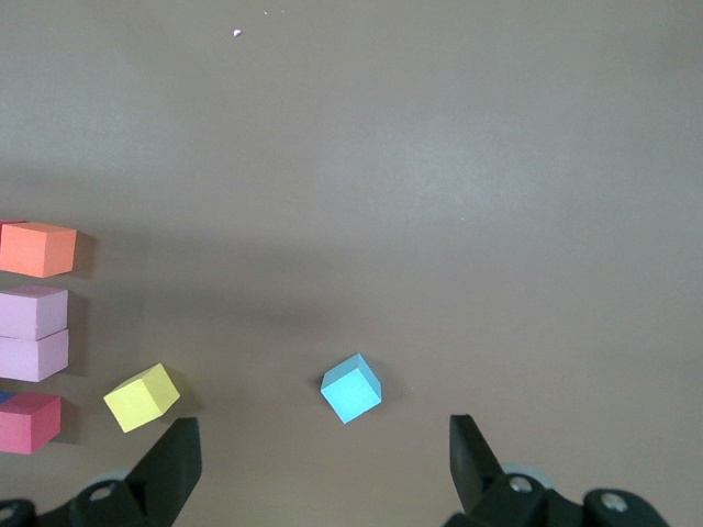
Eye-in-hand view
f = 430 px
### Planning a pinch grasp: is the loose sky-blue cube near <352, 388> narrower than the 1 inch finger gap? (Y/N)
N

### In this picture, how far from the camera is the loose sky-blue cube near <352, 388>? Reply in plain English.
The camera is separated from the loose sky-blue cube near <352, 388> by 57.1 centimeters.

